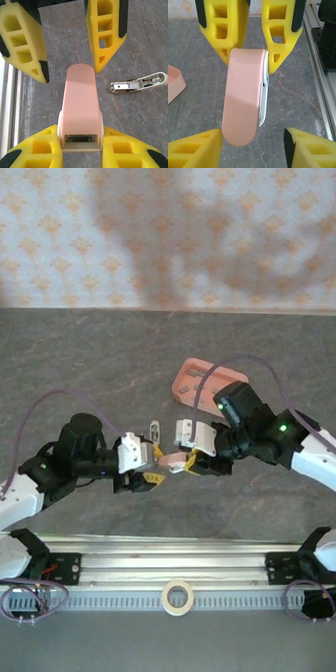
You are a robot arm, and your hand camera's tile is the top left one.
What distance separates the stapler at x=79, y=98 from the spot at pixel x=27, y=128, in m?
0.216
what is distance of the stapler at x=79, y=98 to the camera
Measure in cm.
8.7
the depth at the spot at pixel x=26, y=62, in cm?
10.9
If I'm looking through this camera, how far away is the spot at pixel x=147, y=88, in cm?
25.7
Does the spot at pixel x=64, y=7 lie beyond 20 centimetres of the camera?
Yes.
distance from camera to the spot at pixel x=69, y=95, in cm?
8.8
